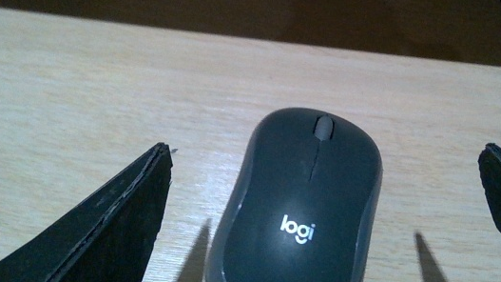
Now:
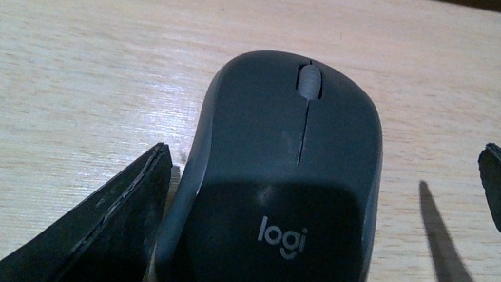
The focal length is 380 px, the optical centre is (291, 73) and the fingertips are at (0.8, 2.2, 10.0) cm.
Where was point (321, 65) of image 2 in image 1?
[334, 116]
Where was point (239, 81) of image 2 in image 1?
[273, 129]
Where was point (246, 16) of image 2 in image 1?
[289, 82]
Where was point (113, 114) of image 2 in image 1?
[196, 155]
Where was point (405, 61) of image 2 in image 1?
[416, 110]
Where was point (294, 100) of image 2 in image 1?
[310, 140]
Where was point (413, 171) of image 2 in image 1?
[425, 197]
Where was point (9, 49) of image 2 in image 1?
[126, 112]
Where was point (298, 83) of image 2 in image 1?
[315, 129]
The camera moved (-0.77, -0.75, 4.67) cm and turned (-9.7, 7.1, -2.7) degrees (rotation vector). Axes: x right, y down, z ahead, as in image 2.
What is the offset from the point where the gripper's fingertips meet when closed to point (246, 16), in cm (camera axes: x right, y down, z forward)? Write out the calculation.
Match in image 1: (289, 82)
Lens distortion: small
Without the rotation = (289, 82) rotated by (9.7, -7.1, 2.7) degrees = (242, 16)
Shift in x = 242 - 246 = -4 px, too small to triangulate
Estimated depth: about 15.2 cm
Right of the camera = (x - centre x) * depth / focal length = (246 - 291) * 15.2 / 380 = -1.8 cm
Down from the camera = (y - centre y) * depth / focal length = (16 - 73) * 15.2 / 380 = -2.3 cm
From the fingertips = (right, down, depth) - fingertips = (-1.8, -2.3, 15.2) - (0.8, 2.2, 10.0) = (-2.6, -4.5, 5.2) cm
Between the fingers? no
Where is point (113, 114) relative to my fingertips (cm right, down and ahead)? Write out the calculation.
Match in image 1: (196, 155)
Lens distortion: small
Without the rotation = (196, 155) rotated by (9.7, -7.1, 2.7) degrees = (144, 86)
Shift in x = 144 - 113 = 31 px
Pixels from centre = 144 - 291 = -147 px
Depth = (focal length * move right - pixels from centre * move ahead) / shift = (380 * (-0.77) - (-147) * 4.67) / 31 = (-292.6 - (-686.49)) / 31 = 393.89 / 31 = 12.7 cm
Right of the camera = (x - centre x) * depth / focal length = (113 - 291) * 12.7 / 380 = -5.9 cm
Down from the camera = (y - centre y) * depth / focal length = (114 - 73) * 12.7 / 380 = 1.4 cm
From the fingertips = (right, down, depth) - fingertips = (-5.9, 1.4, 12.7) - (0.8, 2.2, 10.0) = (-6.7, -0.8, 2.7) cm
Between the fingers? no
